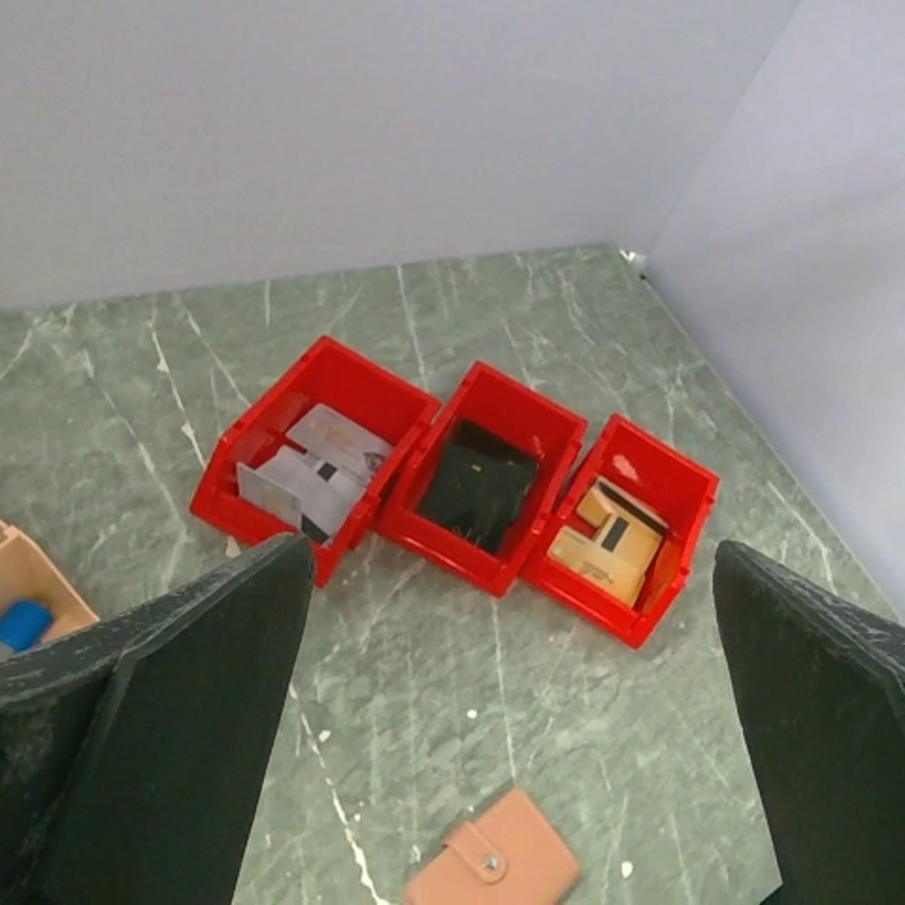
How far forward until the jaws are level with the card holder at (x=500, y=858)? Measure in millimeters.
31 millimeters from the fingertips.

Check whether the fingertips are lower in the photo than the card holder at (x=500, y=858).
No.

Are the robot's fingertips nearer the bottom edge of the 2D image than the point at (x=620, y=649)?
No.

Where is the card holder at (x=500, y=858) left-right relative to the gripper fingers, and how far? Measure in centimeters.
Estimate: 1.2 centimeters to the left.

